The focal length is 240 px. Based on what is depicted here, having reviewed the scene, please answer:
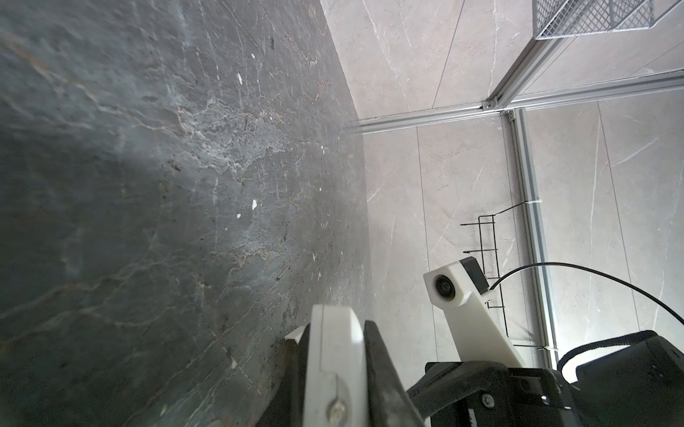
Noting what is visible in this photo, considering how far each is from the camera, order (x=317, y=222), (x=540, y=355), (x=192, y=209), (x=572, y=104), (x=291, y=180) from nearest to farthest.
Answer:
1. (x=192, y=209)
2. (x=291, y=180)
3. (x=317, y=222)
4. (x=540, y=355)
5. (x=572, y=104)

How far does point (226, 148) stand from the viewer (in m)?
0.125

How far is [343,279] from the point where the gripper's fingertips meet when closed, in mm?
278

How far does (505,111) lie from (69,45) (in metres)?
0.924

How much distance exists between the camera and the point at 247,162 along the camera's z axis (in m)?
0.142

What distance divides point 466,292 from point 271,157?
18.5cm

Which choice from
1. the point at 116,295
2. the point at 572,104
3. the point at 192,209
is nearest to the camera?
the point at 116,295

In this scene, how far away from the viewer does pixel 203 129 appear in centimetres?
11.0

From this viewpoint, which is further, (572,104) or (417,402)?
(572,104)

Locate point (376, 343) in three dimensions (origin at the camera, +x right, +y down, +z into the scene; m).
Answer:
(0.012, 0.046, 0.083)

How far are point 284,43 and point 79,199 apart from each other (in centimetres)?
19.5

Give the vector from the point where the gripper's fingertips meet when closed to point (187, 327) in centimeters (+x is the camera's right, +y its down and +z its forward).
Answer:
(-6.0, -0.5, 0.0)

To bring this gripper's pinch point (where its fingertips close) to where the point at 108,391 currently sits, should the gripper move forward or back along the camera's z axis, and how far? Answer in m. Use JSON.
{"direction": "back", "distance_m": 0.026}

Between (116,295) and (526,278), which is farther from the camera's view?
(526,278)

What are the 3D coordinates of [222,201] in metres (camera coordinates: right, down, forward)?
(-0.059, 0.000, 0.119)

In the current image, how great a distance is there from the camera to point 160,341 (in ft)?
0.275

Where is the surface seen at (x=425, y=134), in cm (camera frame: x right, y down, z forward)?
(28.0, -21.3, 79.7)

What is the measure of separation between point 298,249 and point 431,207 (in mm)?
656

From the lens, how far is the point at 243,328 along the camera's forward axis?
0.127 m

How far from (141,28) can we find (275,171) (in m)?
0.099

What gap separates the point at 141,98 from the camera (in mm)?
83

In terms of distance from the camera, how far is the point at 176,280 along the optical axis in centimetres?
9.1

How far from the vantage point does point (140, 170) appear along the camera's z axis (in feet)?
0.266

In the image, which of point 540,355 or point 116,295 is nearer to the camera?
point 116,295

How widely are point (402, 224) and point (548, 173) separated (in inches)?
17.50

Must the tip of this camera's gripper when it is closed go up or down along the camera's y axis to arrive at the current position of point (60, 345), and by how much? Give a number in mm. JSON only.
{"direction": "up", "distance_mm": 18}

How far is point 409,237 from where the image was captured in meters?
0.778
